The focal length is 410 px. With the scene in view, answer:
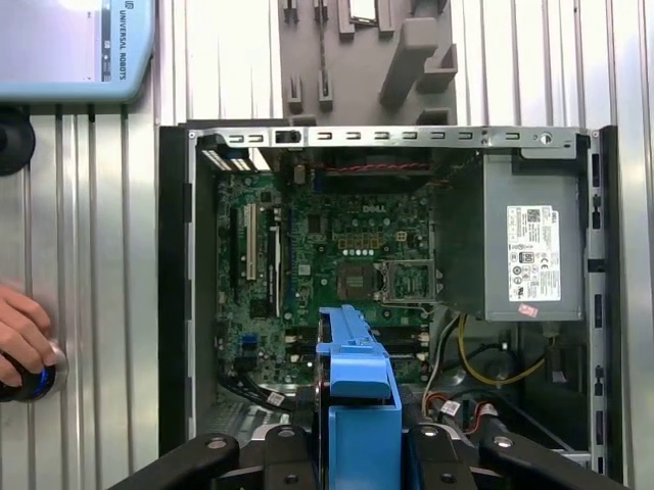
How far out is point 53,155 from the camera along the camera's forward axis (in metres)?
0.487

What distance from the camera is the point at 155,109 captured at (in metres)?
0.490

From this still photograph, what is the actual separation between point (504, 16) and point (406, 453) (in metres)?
0.551

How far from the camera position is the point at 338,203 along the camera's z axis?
1.537 ft

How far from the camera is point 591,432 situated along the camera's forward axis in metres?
0.317

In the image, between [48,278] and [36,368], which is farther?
[48,278]

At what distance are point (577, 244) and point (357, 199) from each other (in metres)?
0.225

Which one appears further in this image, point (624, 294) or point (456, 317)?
point (624, 294)

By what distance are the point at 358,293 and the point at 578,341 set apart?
0.714 feet

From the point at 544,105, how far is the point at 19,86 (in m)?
0.617

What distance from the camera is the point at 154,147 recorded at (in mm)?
489

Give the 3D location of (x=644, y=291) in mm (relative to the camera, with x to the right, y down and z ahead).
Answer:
(389, 51, 488)

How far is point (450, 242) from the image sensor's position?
419 millimetres

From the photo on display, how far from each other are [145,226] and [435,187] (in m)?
0.346

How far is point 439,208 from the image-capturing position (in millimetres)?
454

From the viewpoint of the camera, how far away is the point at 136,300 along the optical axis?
0.484m

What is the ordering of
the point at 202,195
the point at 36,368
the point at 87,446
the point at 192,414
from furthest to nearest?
the point at 87,446
the point at 36,368
the point at 202,195
the point at 192,414

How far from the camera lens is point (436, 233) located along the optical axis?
1.531ft

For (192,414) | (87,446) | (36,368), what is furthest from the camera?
(87,446)

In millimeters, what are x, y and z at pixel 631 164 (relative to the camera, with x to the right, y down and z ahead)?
(376, -104, 492)

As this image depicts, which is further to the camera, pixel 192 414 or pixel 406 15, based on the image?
pixel 406 15

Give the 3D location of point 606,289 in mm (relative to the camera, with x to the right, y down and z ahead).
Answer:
(222, 31, 316)

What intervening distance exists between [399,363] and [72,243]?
41.4 centimetres
